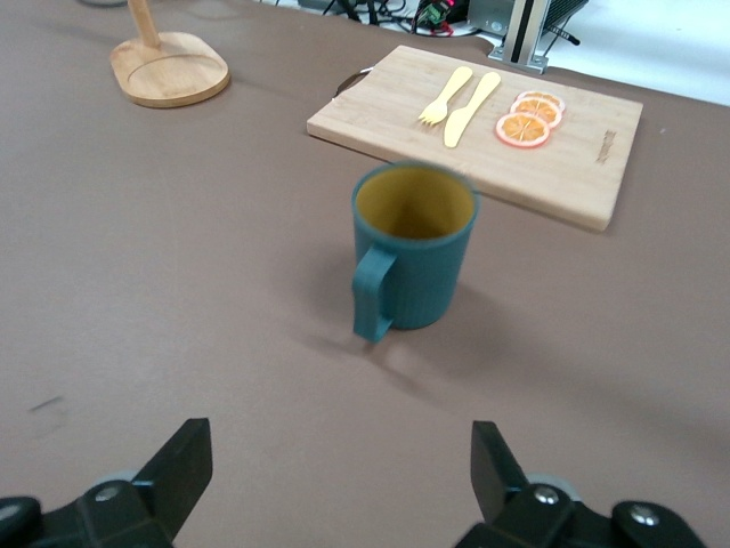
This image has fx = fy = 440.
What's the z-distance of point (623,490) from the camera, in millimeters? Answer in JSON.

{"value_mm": 264}

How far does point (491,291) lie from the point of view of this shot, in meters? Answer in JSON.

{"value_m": 0.362}

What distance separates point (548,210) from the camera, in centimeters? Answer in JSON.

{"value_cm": 41.8}

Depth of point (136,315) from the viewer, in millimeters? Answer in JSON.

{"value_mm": 344}

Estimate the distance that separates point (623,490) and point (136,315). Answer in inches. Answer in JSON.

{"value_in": 14.1}

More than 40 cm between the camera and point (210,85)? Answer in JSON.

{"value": true}

